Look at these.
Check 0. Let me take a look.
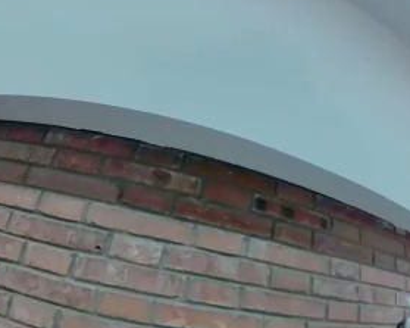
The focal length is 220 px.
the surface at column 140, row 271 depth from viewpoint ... 398mm.
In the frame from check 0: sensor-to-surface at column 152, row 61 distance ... 501mm.
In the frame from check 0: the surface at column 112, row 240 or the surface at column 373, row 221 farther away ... The surface at column 373, row 221.
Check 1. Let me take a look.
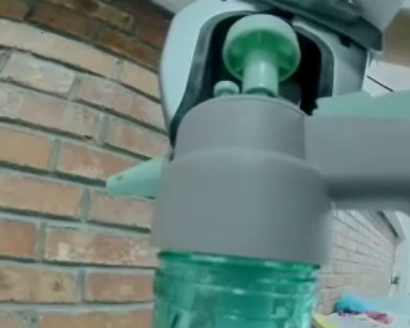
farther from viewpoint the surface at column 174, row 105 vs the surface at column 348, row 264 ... The surface at column 348, row 264.
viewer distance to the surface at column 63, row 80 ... 325mm.
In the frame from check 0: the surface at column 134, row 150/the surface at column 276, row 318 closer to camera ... The surface at column 276, row 318.
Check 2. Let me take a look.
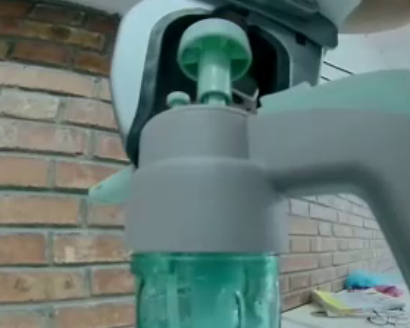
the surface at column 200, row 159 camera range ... 72mm.
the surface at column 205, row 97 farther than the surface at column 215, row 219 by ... 44mm.
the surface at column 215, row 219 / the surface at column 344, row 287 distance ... 1069mm.
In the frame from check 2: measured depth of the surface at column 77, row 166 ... 357mm.
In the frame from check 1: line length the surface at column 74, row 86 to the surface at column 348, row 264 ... 1221mm.
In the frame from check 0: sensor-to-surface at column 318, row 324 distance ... 396mm.
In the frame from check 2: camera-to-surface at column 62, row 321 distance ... 254mm.
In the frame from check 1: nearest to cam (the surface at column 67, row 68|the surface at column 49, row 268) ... The surface at column 49, row 268.
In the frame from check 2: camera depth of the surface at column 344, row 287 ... 775mm.
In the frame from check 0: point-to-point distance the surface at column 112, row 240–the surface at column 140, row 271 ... 87mm.
